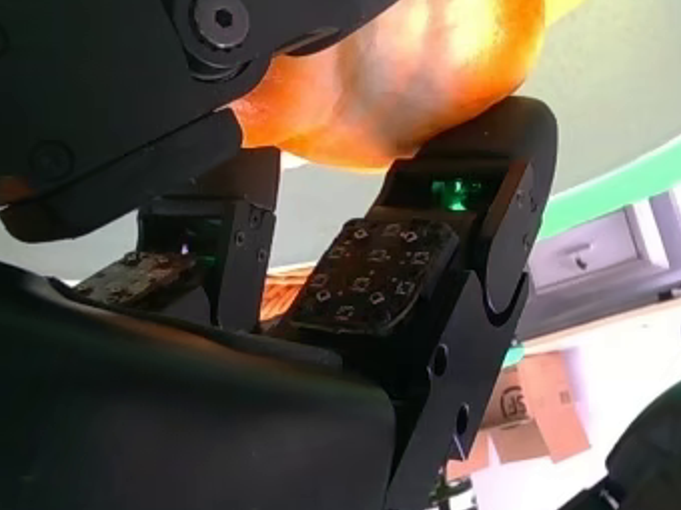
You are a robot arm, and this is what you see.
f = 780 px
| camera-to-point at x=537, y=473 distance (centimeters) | 268 |
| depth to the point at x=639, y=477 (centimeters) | 23 |
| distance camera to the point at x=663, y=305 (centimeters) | 194 |
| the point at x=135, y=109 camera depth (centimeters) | 8 |
